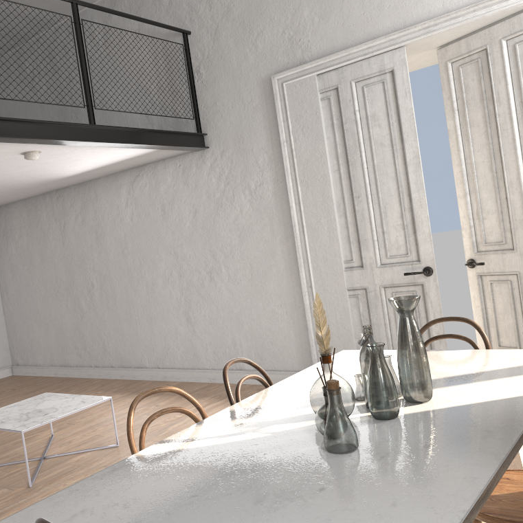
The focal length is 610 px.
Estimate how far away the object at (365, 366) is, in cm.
223.6
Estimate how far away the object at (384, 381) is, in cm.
210.4
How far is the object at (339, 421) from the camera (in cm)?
186.2
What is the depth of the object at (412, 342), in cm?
223.6
